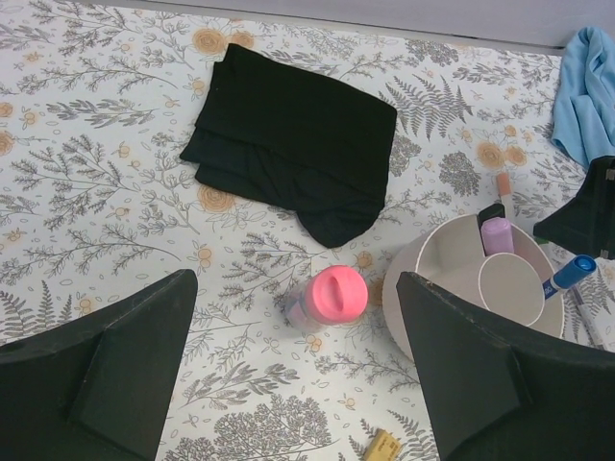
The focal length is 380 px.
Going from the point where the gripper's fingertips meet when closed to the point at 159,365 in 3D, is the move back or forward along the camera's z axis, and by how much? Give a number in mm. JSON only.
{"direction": "back", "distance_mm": 37}

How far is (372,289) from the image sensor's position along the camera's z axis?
1.336 feet

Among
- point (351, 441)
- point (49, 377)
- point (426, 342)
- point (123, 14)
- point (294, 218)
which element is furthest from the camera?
point (123, 14)

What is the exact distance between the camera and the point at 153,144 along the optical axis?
0.404 m

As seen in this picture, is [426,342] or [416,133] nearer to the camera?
[426,342]

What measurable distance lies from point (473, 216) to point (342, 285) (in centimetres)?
16.2

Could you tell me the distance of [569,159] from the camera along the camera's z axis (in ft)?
1.711

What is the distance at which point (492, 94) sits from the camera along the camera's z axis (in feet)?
1.732

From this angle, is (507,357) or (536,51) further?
(536,51)

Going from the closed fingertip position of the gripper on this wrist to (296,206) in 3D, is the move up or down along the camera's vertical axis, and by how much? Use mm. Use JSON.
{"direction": "up", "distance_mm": 47}

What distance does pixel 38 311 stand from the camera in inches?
13.23

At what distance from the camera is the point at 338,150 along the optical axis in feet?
1.394

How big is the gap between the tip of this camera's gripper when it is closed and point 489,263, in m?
0.228

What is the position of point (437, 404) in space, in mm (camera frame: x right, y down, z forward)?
(40, 50, 109)

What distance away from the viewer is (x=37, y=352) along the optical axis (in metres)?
0.069

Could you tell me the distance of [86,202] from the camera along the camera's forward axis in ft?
1.221

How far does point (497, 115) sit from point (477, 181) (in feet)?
0.380

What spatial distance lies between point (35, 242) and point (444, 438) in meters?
0.385

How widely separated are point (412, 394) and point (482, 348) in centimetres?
33.9

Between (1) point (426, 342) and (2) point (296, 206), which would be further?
(2) point (296, 206)

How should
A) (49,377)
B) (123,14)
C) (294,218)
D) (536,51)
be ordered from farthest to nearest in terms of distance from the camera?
(536,51) > (123,14) > (294,218) > (49,377)

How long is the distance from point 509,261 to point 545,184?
0.254m

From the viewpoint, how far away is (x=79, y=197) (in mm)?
372

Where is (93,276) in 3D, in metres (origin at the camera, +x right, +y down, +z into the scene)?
(-0.195, 0.040, 0.354)

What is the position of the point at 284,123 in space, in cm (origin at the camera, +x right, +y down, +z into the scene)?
(-1.7, -12.4, 42.2)

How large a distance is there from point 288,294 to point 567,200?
40.2 cm

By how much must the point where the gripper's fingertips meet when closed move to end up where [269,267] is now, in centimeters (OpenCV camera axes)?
(-3.0, 1.7, 24.2)
